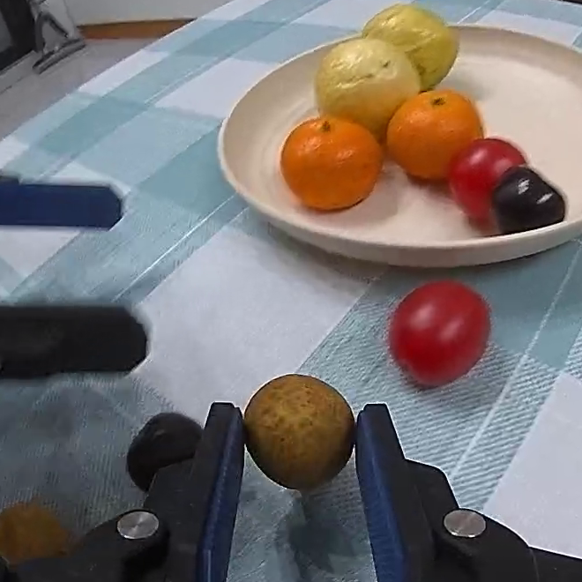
After the wrist spins the camera half a turn around its viewing axis, where would the red tomato at pixel (440, 324) be relative to the small brown fruit at pixel (298, 420): left or right? left
With one ping from a sonar on the camera, would it pick up the echo off the small brown fruit at pixel (298, 420) before the one off the green fruit at pixel (421, 33)? yes
If the arm is centered on the red tomato at pixel (440, 324) and needs to be centered on the small brown fruit at pixel (298, 420), does it move right or left in the camera view? left
Which side edge, left or right, could the green fruit at pixel (421, 33) reach with the shorter sideways trip? right
